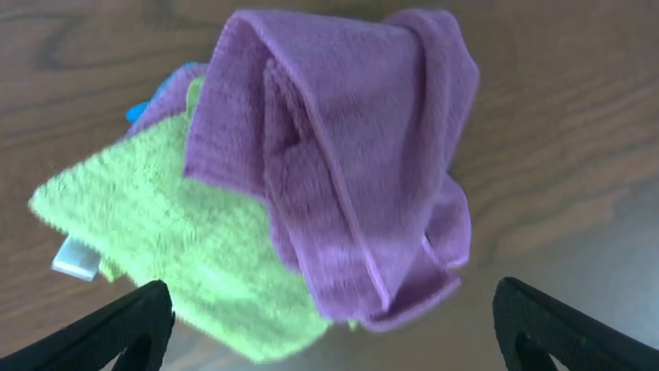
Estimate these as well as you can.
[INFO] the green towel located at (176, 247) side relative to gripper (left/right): left
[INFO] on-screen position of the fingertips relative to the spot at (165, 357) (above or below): above
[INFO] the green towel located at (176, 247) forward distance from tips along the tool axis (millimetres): 73
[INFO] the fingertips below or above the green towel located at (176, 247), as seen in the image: below
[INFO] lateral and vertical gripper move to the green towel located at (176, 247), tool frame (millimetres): 79 left, 32 down
